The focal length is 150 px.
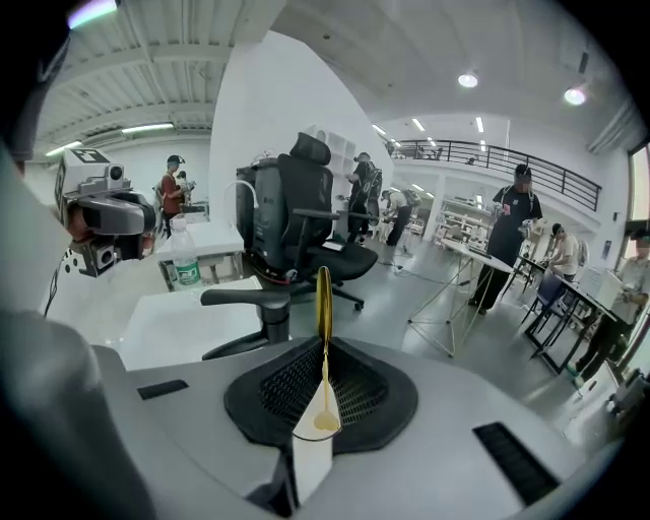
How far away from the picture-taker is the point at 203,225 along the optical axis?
1.02 meters

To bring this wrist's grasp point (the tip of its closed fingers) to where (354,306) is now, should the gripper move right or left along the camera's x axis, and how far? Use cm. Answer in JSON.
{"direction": "right", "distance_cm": 24.1}

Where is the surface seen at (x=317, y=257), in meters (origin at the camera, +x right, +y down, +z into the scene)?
(-0.044, -0.020, 0.819)

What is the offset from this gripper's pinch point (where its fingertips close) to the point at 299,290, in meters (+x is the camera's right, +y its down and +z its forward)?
(-0.195, 0.174, 1.039)

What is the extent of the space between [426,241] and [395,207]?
2.82 meters

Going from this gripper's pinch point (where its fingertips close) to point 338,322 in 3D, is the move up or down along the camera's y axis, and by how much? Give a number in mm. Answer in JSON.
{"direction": "down", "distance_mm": 377}

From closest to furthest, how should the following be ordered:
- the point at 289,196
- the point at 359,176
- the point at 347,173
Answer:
the point at 289,196 < the point at 359,176 < the point at 347,173

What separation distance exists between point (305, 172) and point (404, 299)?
1.43 meters

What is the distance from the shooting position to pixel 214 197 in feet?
3.78

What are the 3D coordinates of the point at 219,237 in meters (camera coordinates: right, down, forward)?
(-0.647, -0.148, 0.826)

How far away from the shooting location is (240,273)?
2.841 ft

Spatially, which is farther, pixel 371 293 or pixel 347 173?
pixel 347 173

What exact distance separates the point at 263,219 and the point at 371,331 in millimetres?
1196

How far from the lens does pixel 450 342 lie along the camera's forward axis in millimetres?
908

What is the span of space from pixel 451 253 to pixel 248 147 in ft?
17.76

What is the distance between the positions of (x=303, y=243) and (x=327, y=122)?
2.75 meters

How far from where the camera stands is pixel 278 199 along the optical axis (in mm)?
1075

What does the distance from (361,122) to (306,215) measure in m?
3.49

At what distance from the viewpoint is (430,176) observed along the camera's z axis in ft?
14.04

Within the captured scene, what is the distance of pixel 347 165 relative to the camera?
2547 millimetres

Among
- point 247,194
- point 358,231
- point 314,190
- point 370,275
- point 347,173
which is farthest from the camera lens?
point 347,173

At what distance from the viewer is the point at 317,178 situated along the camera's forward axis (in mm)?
1039

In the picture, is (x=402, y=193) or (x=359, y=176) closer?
(x=359, y=176)

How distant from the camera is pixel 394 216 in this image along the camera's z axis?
3039 mm

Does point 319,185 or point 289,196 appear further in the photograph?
point 319,185

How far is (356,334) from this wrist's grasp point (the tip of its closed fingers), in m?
0.97

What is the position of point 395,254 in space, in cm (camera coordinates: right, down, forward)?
(132.6, -13.0, 276.1)
